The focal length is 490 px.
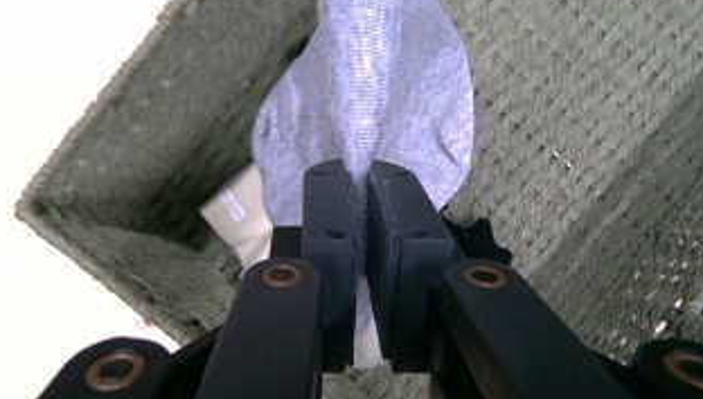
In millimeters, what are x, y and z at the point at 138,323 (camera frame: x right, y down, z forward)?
(-136, 79, 303)

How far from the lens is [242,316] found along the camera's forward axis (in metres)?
0.067

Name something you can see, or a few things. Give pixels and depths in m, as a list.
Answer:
- grey sock (375, 91): 0.120 m
- woven basket (623, 77): 0.303 m

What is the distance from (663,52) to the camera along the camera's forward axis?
0.303m

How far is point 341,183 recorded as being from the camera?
0.108 meters

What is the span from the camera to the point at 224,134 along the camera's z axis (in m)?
0.297

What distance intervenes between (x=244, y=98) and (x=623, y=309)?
25.1cm

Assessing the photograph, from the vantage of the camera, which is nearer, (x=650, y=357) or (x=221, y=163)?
(x=650, y=357)

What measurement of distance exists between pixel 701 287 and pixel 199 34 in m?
0.259

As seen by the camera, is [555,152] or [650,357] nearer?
[650,357]

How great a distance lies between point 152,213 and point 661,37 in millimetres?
324

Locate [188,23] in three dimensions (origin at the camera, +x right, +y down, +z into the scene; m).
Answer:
(-0.067, -0.072, 0.196)

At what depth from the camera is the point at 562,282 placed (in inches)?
11.89

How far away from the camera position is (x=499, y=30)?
0.985 ft

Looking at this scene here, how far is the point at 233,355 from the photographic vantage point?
0.196 feet

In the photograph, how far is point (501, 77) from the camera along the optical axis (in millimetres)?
301

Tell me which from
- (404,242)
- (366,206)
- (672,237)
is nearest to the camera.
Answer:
(404,242)

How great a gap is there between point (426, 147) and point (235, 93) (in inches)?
6.80
